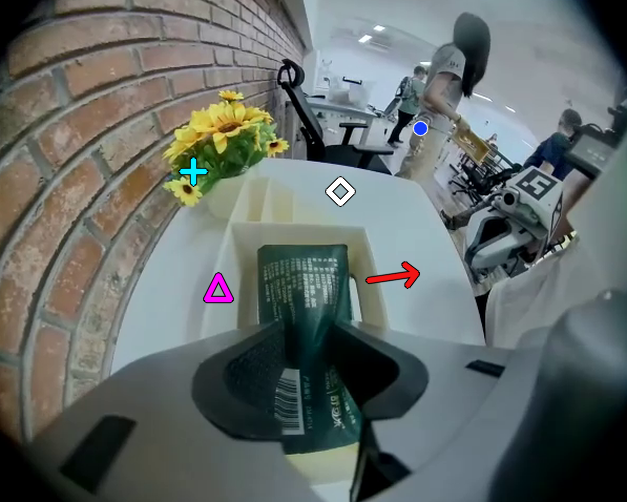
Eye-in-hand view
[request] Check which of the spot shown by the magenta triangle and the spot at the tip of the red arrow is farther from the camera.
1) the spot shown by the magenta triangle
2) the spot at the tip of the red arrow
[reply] 2)
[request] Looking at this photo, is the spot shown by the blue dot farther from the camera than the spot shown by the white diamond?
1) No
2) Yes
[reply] 2)
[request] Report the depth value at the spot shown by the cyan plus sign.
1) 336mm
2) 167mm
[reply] 2)
